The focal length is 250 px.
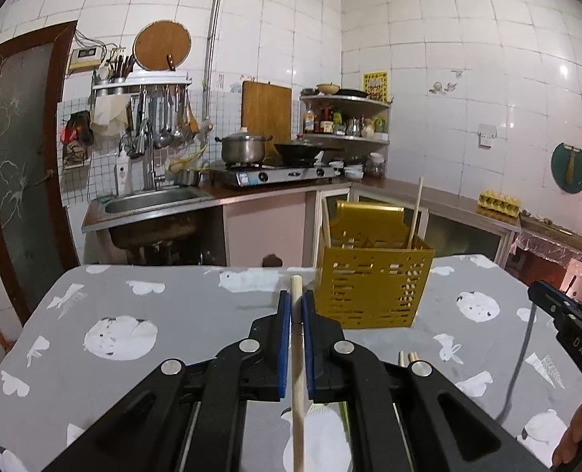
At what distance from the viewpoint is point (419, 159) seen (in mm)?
1726

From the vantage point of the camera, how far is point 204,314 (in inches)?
13.68

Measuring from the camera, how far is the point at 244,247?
4.125ft

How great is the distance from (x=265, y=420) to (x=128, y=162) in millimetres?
1408

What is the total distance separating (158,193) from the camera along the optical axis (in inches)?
44.72

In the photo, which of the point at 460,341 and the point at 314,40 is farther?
the point at 314,40

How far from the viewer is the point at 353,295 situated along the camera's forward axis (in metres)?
0.316

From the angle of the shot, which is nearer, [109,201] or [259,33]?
[109,201]

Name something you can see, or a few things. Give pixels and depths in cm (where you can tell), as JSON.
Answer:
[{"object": "grey patterned tablecloth", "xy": [174, 311], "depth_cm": 34.5}, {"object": "pale wooden chopstick", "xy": [297, 404]}, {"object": "yellow perforated utensil basket", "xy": [370, 291], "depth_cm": 31.4}]

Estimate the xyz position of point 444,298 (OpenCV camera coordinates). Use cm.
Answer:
(28.5, 11.6, 39.2)

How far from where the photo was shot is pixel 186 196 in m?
1.103

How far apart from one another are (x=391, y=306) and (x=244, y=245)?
3.294 ft

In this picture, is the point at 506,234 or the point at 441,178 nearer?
the point at 506,234

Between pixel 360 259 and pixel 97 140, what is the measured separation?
4.761ft

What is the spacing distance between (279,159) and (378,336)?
5.093 ft

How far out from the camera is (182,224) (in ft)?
3.420

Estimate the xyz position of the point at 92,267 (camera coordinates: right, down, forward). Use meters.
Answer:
(-0.431, 0.067, 0.414)

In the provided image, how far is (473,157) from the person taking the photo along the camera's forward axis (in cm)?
138.7
